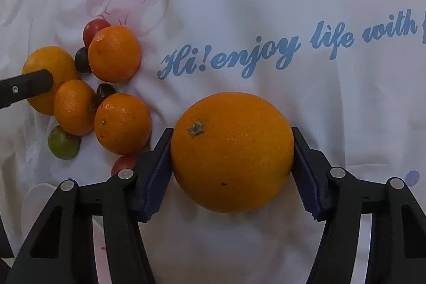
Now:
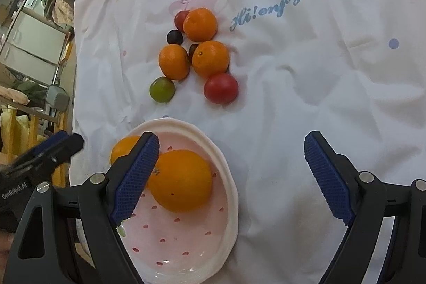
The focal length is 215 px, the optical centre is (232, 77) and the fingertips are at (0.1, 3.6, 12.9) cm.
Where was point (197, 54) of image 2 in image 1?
[99, 121]
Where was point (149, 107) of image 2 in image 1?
[53, 158]
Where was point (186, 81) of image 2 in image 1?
[92, 138]
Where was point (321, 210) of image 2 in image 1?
out of view
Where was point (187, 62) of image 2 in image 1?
[92, 112]
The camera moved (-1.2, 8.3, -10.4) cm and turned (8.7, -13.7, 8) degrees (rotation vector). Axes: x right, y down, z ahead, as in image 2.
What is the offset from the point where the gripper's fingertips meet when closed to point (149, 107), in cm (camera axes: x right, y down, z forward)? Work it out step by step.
Match in image 1: (53, 158)
Lens distortion: too large to triangulate
Estimated depth ≈ 26.8 cm
Right of the camera ≈ -11.0 cm
Down from the camera ≈ 4.1 cm
Offset = (right, down, depth) − fingertips = (-11.0, 4.1, 26.8) − (0.1, 3.6, 12.9) = (-11.1, 0.5, 13.9) cm
Between the fingers? no
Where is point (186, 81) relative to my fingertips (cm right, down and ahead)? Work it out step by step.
Match in image 1: (92, 138)
Lens distortion: too large to triangulate
Estimated depth ≈ 26.2 cm
Right of the camera = (x − centre x) × depth / focal length = (186 − 232) × 26.2 / 215 = -5.6 cm
Down from the camera = (y − centre y) × depth / focal length = (81 − 77) × 26.2 / 215 = 0.5 cm
Offset = (right, down, depth) − fingertips = (-5.6, 0.5, 26.2) − (0.1, 3.6, 12.9) = (-5.7, -3.1, 13.3) cm
Between the fingers? no
